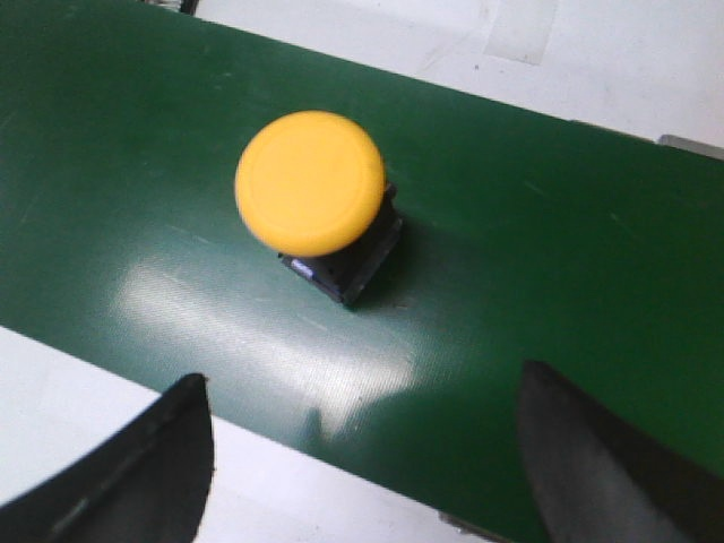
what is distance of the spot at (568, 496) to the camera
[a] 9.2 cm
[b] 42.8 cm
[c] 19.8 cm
[a]

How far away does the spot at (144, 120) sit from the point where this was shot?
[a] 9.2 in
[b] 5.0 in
[a]

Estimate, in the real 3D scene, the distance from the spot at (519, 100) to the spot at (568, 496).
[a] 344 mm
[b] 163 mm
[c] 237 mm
[c]

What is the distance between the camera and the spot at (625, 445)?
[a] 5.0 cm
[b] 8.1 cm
[b]

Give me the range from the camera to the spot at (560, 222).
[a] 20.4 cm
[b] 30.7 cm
[a]

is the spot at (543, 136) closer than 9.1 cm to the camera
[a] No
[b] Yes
[a]

